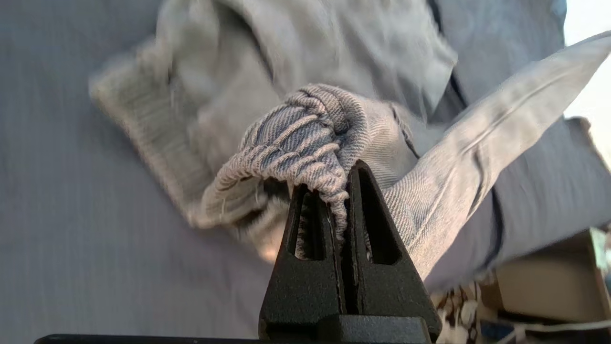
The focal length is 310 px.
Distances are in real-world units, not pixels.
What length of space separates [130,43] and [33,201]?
0.403 ft

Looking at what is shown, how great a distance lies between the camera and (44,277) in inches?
6.94

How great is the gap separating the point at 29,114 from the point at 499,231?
2.059 feet

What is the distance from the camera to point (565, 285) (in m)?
1.14

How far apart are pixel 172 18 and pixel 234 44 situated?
45 millimetres

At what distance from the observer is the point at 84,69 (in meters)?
0.20

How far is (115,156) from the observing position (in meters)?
0.21

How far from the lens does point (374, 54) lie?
1.143 feet

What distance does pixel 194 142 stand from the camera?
0.22m

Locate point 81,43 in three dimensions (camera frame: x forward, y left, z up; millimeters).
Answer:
(204, 149, 88)

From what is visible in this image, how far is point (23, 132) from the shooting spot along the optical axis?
17.9cm

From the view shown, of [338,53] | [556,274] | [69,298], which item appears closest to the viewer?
[69,298]

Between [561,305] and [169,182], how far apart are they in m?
1.49

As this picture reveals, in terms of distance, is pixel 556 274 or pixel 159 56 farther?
pixel 556 274

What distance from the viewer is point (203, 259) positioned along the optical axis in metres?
0.23

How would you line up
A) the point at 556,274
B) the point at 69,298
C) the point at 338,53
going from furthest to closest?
the point at 556,274, the point at 338,53, the point at 69,298

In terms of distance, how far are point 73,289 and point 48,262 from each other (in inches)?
0.84

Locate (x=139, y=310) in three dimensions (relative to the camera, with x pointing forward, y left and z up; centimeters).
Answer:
(20.3, 11.0, -8.9)

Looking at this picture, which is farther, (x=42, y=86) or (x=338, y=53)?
(x=338, y=53)

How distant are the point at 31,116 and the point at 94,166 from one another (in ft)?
0.14

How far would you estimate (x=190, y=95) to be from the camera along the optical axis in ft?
0.72

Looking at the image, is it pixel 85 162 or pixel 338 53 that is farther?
pixel 338 53

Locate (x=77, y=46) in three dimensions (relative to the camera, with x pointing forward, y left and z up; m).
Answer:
(0.202, 0.150, 0.086)
